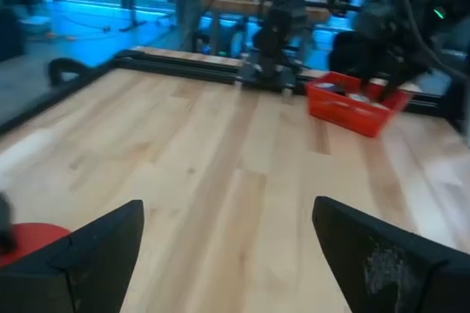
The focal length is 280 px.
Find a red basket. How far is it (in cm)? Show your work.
Location: (362, 117)
Opposite edges: (306, 91), (392, 115)
Apparent size = √((392 − 306)² + (115 − 91)²) = 89 px
Actual size ≈ 14.3 cm
Distance from the camera = focal length × actual size / apparent size = 280 × 14.3 / 89 = 45.0 cm
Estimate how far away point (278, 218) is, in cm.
32.3
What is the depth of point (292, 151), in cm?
43.5
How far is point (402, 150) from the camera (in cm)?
45.1
